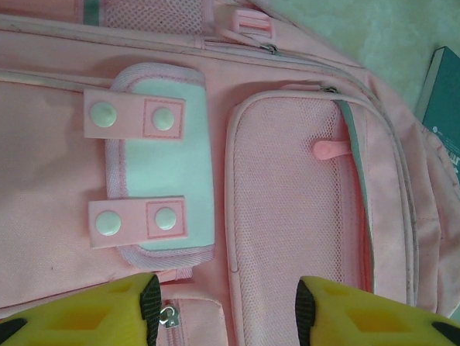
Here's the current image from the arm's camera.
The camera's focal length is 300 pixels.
Would a move to the left bring the gripper in line with the large pink fabric backpack at [293, 184]? Nope
Would a move to the left bring the gripper in line with the thin teal softcover book at [451, 106]? Nope
How far must the end effector move forward until its tips are level with the thin teal softcover book at [451, 106], in cm? Close to 30.3 centimeters.
Give the along-axis distance from the fingertip plane to the large pink fabric backpack at [293, 184]. [cm] Close to 12.3 centimeters.
